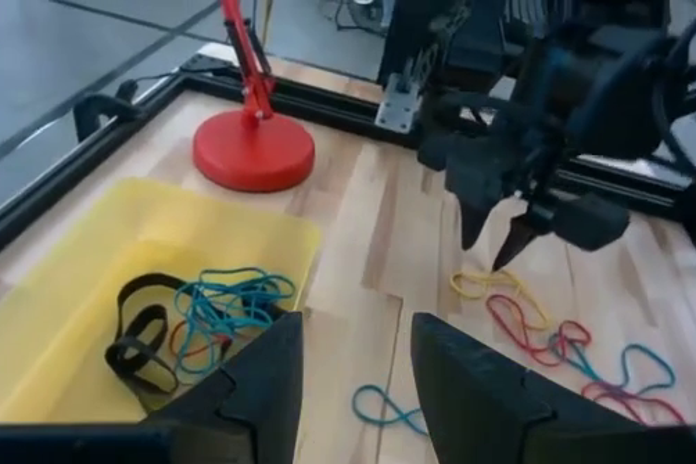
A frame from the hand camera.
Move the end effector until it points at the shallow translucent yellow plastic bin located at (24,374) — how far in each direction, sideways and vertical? Left: 8.8 in / down: 5.4 in.
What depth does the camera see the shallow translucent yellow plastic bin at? 12.7 in.
